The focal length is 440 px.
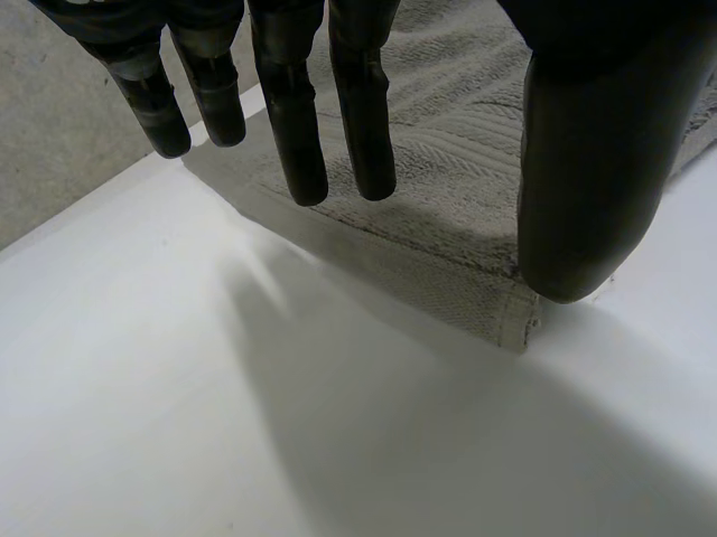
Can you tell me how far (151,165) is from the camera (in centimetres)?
53.6

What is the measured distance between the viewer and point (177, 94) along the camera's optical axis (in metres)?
0.603

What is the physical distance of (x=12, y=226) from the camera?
0.573m

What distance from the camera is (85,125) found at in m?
0.568

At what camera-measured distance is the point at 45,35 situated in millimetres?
517

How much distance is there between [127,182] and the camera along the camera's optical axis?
0.521 m

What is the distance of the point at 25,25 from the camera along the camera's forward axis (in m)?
0.506

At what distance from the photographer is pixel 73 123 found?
22.08 inches

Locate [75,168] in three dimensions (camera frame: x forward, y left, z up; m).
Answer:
(0.580, 0.378, 0.139)

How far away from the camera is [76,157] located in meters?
0.577

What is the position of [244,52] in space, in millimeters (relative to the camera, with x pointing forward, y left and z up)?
(621, 163, 314)
